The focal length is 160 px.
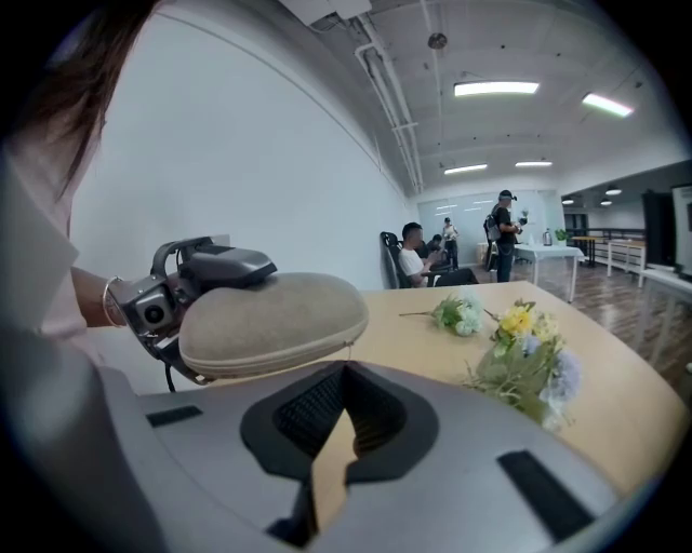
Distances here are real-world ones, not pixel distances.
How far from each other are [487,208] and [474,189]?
63.9 cm

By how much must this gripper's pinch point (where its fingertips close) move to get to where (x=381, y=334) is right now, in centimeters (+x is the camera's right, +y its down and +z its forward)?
(11.2, 11.6, 37.0)

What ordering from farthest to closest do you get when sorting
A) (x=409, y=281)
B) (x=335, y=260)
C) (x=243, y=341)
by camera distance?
(x=409, y=281), (x=335, y=260), (x=243, y=341)

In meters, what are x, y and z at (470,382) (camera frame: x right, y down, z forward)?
(0.170, 0.143, 0.169)

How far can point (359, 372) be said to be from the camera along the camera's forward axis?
0.293 ft

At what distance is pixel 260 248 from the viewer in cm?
52.5

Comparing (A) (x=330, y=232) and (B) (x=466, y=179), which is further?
(B) (x=466, y=179)

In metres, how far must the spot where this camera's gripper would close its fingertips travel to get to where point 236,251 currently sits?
0.108

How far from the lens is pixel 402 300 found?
0.725m

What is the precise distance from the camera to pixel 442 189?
153.32 inches

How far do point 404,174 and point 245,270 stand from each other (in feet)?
14.749

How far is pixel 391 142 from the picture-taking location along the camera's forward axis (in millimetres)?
2426

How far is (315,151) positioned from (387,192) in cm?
171.4

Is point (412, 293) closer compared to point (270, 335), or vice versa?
point (270, 335)

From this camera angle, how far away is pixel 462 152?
3.058m

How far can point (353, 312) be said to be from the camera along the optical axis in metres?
0.125

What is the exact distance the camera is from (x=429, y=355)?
1.079 ft

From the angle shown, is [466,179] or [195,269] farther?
[466,179]

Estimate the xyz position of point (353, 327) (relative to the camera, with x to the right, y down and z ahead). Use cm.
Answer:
(0.5, 3.8, 12.2)

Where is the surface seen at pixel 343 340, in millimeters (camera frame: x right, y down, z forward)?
(-2, 45, 115)

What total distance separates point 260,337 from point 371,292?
3.037 ft

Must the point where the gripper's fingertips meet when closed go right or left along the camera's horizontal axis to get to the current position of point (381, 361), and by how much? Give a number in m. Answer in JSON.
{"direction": "right", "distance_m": 0.087}

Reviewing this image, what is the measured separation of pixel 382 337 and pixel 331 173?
101.6 cm

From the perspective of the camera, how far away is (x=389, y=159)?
8.668 feet

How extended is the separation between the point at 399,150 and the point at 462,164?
212.1 cm

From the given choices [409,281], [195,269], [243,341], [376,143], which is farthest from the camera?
[376,143]

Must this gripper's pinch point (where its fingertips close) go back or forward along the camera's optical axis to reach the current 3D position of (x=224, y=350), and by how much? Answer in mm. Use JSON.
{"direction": "back", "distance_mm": 27}
